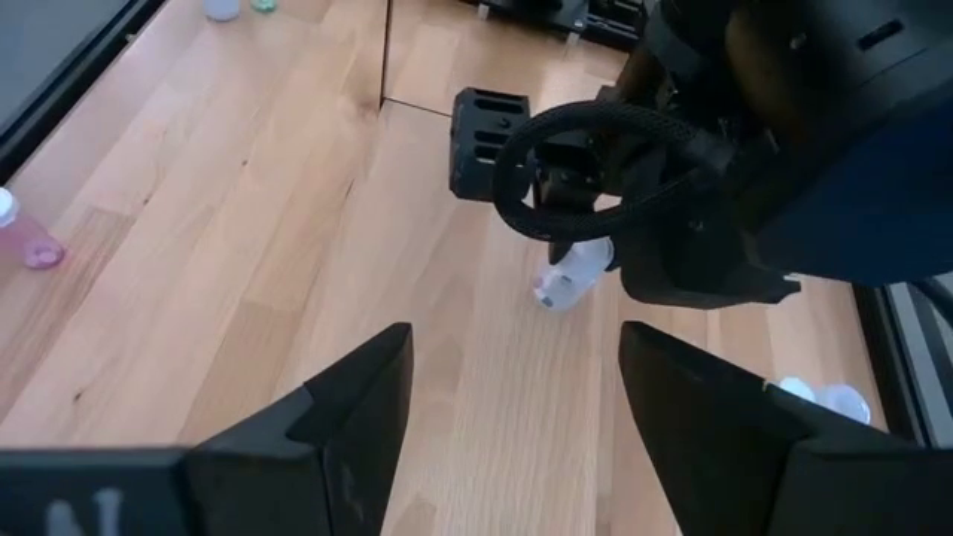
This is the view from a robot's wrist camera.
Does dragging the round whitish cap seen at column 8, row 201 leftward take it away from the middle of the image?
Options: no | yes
yes
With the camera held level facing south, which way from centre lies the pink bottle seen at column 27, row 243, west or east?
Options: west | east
east
